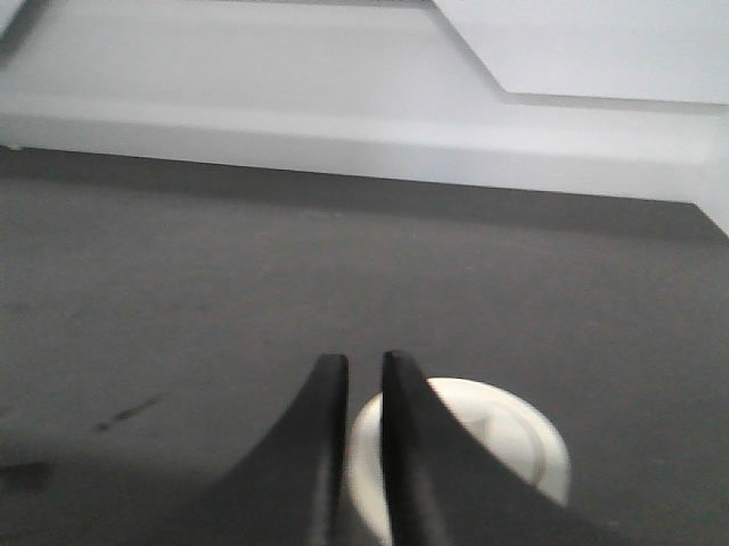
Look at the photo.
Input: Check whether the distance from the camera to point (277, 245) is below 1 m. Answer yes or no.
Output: Yes.
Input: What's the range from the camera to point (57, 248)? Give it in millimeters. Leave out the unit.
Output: 544
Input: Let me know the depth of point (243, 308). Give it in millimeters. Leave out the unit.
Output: 455
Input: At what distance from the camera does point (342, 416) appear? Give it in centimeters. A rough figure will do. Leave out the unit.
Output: 10
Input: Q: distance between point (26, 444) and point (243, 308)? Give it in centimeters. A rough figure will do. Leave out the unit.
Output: 18
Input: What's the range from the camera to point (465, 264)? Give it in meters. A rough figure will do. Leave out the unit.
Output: 0.54
